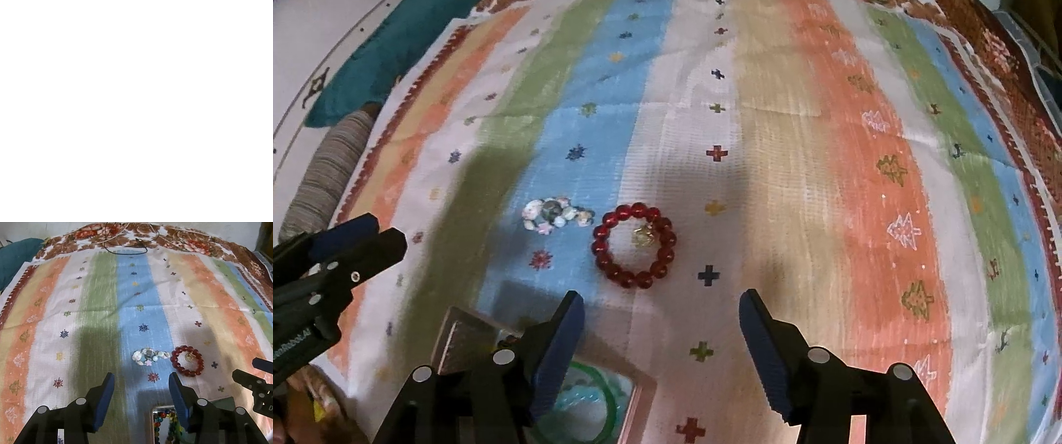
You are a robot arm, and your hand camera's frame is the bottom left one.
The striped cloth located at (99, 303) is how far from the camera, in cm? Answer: 35.0
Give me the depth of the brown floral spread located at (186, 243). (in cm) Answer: 64.5
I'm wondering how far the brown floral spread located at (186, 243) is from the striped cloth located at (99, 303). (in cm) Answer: 66.1
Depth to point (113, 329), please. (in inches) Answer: 12.0
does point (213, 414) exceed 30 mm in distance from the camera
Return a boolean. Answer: true
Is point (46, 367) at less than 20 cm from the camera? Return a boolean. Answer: false
